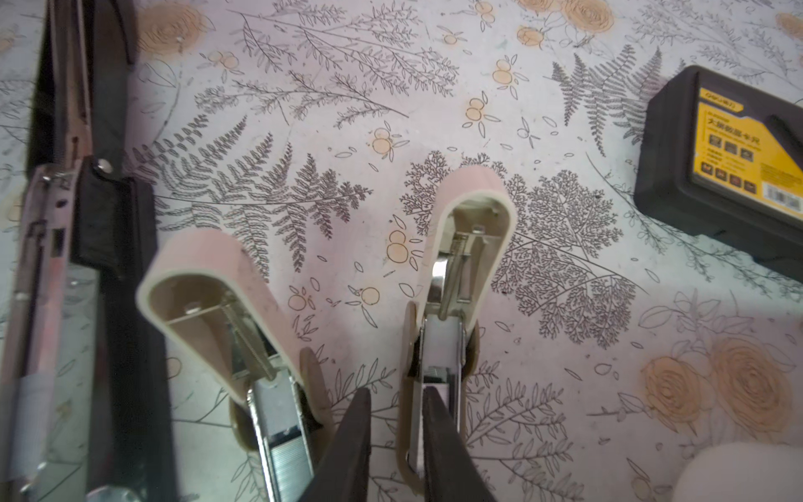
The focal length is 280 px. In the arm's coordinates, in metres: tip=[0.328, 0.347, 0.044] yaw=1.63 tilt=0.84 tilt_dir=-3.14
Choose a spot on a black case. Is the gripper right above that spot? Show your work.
Black case: pixel (698, 208)
Where the gripper would land: (389, 395)
Gap right in the image ≈ 0.154 m
Gap up in the image ≈ 0.078 m
Image right, in the arm's axes = (cos(yaw), sin(yaw)) = (cos(1.63), sin(1.63)) = (-0.059, 0.998)
Image up, in the arm's axes = (-sin(yaw), cos(yaw)) = (-0.998, -0.059)
Move = gap right * image right + gap up * image up = 0.154 * (-0.059, 0.998) + 0.078 * (-0.998, -0.059) = (-0.087, 0.149) m
New position = tip + move = (0.328, 0.347) + (-0.087, 0.149) = (0.241, 0.496) m
Distance to move = sqrt((-0.087)^2 + 0.149^2) = 0.173 m
Lined up (within 0.02 m)? 0.173 >= 0.02, so no
